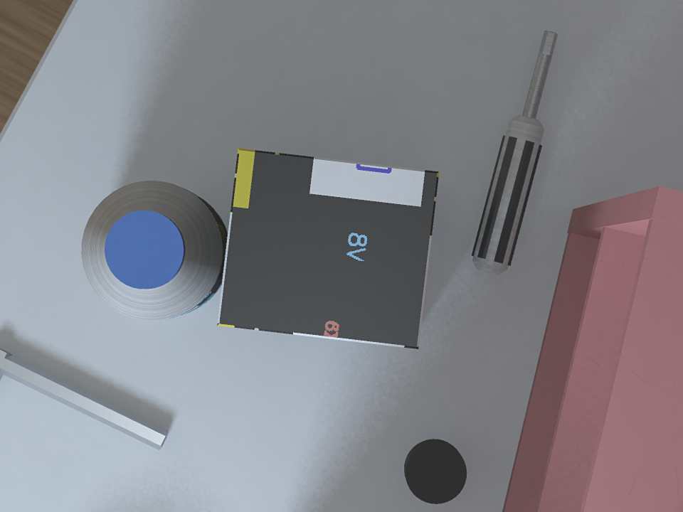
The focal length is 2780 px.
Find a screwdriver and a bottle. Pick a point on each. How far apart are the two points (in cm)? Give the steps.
Screwdriver: at (513, 175), depth: about 117.6 cm
Bottle: at (154, 250), depth: about 105.6 cm
Difference in the image plane: about 14.7 cm
Depth difference = 117.6 - 105.6 = 12.0 cm
Total distance = sqrt(difference in the image plane^2 + depth difference^2) = sqrt(14.7^2 + 12.0^2) = 19.0 cm
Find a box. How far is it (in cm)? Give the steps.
Pixel: (328, 248)
Edge pixels: (228, 236), (428, 260)
Size in the image = sqrt((428 - 228)^2 + (260 - 236)^2) = 201 px
Real size: about 7.8 cm
Distance = focal length * real size / size in the image = 2780 * 7.8 / 201 = 107.9 cm
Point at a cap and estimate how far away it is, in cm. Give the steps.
Pixel: (435, 471)
Edge pixels: (420, 442), (449, 500)
Size in the image = sqrt((449 - 420)^2 + (500 - 442)^2) = 65 px
Real size: about 2.7 cm
Distance = focal length * real size / size in the image = 2780 * 2.7 / 65 = 115.5 cm
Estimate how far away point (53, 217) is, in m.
1.19
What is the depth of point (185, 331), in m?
1.19
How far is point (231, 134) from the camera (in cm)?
119.2
